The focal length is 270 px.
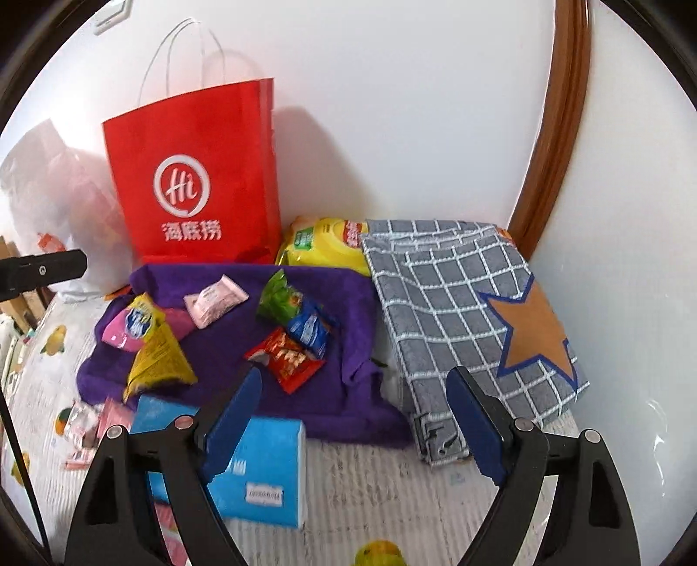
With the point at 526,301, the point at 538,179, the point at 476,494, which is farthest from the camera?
the point at 538,179

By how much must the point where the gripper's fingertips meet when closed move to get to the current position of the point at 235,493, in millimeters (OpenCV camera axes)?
(-82, 99, 6)

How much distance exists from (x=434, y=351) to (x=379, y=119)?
0.33m

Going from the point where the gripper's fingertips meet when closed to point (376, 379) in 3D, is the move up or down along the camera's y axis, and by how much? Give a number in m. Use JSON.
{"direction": "down", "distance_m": 0.043}

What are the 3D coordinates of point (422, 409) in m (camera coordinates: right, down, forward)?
(0.061, 0.099, 0.215)

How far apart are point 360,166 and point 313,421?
365 millimetres

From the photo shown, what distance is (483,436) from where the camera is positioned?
2.81 inches

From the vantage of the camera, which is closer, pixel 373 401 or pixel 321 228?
pixel 373 401

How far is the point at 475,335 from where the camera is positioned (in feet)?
1.00

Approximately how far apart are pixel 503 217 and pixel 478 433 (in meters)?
0.53

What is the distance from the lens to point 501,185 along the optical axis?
16.87 inches

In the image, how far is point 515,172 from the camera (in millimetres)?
408

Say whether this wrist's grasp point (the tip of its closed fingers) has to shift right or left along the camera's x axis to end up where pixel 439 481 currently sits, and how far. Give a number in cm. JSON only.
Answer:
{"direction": "right", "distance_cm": 8.0}

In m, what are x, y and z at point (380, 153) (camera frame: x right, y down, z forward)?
(0.043, -0.224, 0.379)

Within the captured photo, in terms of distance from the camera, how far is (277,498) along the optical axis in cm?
13.9

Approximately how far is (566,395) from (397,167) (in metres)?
0.41

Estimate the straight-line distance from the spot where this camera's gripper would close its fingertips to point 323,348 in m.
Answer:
0.15

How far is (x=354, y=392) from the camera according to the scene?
236 mm

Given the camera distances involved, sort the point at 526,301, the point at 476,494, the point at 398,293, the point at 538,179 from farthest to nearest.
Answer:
1. the point at 538,179
2. the point at 526,301
3. the point at 398,293
4. the point at 476,494

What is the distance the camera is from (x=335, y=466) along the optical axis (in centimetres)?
20.8

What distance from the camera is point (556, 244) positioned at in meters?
0.40

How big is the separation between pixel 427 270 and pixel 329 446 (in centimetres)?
26.2

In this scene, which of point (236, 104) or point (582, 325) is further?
point (582, 325)

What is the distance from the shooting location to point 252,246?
327mm

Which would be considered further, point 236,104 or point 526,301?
point 526,301

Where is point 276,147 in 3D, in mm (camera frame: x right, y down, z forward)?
(-117, -226, 352)

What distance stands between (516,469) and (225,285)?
36.0 centimetres
